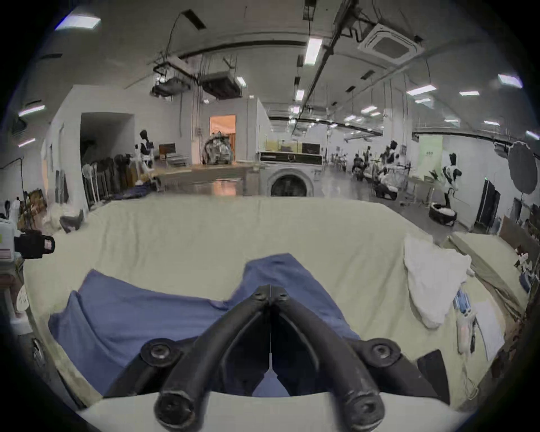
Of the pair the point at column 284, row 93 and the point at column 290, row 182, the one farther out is the point at column 284, row 93.
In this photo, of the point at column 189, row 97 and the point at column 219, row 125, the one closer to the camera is the point at column 189, row 97.
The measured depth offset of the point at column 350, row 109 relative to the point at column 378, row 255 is 5.9 meters.
